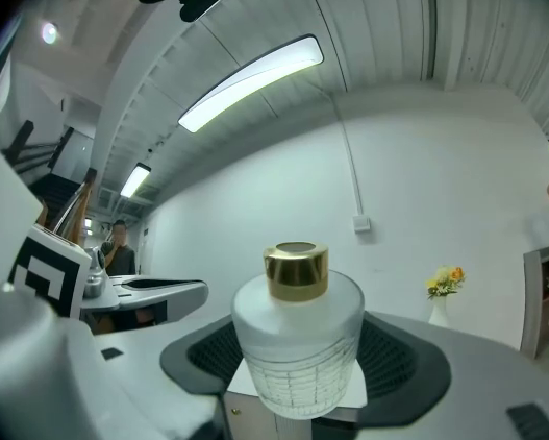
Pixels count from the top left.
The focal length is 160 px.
Query: Report the depth difference of pixel (x=280, y=116) with respect to pixel (x=383, y=143). Round it. Use a full sentence.
Result: From the viewpoint, pixel (x=280, y=116) is farther than pixel (x=383, y=143) by approximately 61 centimetres.
Query: please estimate depth for the bottle near (x=299, y=343)
Round it. Tell me briefly.
Result: The camera depth at the bottle near (x=299, y=343) is 5 centimetres.
Query: Pixel (x=227, y=271) nearer to the lens than pixel (x=427, y=238)? (yes/no)
Result: No.
Query: Depth comparison between pixel (x=219, y=353) and pixel (x=238, y=253): which is farther? Use a full sentence.
Result: Between pixel (x=238, y=253) and pixel (x=219, y=353), the one that lies farther from the camera is pixel (x=238, y=253).
Query: Please report the distance between the lens and pixel (x=215, y=157). Round it. Tell me briefly.
Result: Pixel (x=215, y=157) sits 186 centimetres from the camera.
